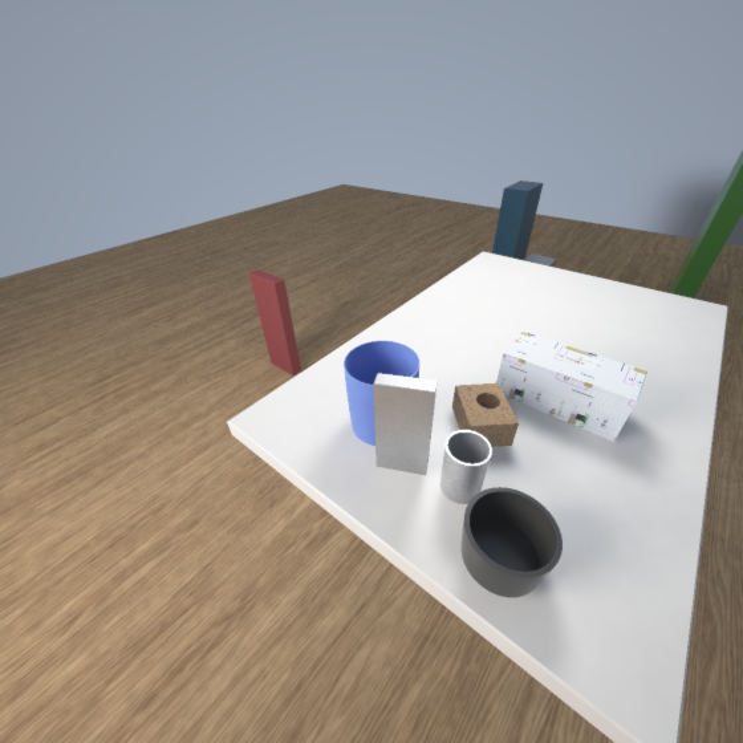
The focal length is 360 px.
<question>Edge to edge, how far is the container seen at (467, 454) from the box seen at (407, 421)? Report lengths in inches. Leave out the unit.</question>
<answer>0.6</answer>
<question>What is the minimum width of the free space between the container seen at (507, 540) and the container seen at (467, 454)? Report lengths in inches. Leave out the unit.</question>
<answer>0.6</answer>
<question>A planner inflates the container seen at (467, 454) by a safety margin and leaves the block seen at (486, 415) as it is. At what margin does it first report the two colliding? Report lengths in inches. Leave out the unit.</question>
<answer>1.3</answer>
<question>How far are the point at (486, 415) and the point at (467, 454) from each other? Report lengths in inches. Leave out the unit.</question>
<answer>2.4</answer>
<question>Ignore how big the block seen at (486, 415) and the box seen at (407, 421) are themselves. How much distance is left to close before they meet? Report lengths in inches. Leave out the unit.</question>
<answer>2.2</answer>
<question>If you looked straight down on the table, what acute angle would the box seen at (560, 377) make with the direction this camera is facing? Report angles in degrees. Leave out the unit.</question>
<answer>50</answer>
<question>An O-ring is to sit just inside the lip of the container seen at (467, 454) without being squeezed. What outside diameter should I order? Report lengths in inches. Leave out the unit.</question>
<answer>1.7</answer>
